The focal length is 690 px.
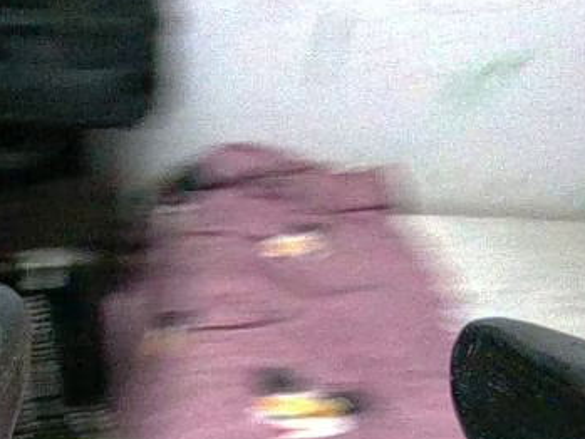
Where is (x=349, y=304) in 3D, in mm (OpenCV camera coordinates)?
(78, 119, 966)

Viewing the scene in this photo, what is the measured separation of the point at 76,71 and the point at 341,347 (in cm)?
51.4

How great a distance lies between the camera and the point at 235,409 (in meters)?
0.737

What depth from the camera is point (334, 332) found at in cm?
89.9

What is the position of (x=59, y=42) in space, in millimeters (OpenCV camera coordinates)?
(-315, -239, 915)

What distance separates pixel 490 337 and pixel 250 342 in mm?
794

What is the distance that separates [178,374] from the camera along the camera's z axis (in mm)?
801

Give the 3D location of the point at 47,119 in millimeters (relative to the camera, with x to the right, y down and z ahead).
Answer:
(-338, -139, 926)

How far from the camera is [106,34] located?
93.5 centimetres

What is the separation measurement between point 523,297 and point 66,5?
2.660ft

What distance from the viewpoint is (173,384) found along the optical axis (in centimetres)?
78.5

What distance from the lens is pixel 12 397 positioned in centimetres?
9.0

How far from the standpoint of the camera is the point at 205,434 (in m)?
0.690

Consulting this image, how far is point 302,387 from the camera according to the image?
2.586ft

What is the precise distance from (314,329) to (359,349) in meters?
0.071

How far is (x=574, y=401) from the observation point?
7.7cm

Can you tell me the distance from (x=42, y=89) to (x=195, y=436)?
0.523 m
